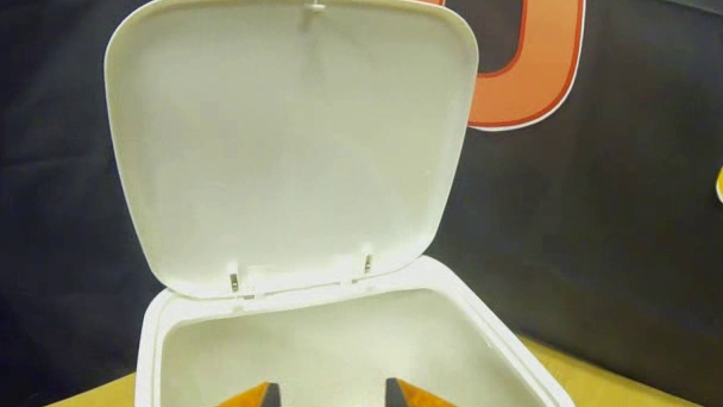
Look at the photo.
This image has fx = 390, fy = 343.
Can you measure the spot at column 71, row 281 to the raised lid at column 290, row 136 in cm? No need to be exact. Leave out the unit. 86
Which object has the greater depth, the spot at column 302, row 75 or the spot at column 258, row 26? spot at column 302, row 75
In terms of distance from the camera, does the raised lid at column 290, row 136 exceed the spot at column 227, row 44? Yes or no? Yes.
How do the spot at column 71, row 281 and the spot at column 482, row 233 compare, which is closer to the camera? spot at column 482, row 233
